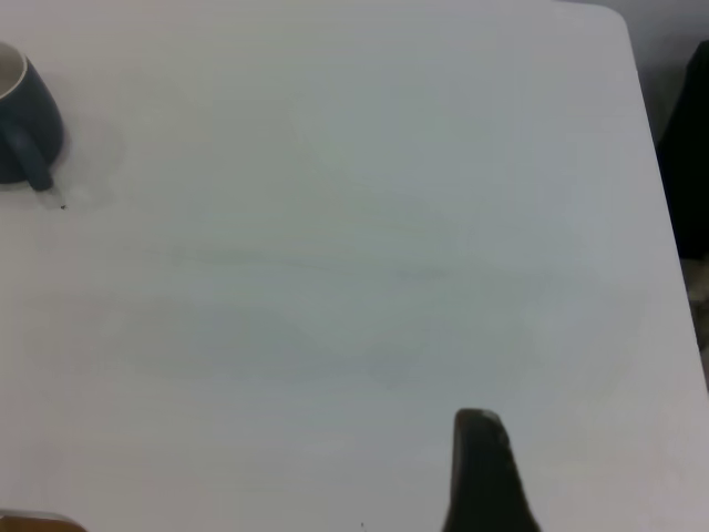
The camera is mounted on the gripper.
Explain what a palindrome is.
A palindrome is a word or phrase that reads the same forwards and backwards, such as "level".

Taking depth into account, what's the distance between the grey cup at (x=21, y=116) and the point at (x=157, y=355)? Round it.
21 centimeters.

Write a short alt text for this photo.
A mostly empty white tabletop with a dark blue-grey mug at its left edge.

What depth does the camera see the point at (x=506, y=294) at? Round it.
53 centimeters.

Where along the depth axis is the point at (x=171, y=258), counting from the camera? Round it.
53 centimeters.

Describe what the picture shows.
A pale, nearly bare table seen from above, with a dark mug partly in view at the upper left, a dark finger-like shape at the bottom, and a brown object at the lower left corner.

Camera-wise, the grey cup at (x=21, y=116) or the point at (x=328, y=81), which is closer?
The grey cup at (x=21, y=116).

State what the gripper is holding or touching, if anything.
Nothing visible

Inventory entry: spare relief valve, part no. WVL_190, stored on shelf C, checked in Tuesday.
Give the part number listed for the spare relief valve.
WVL_190

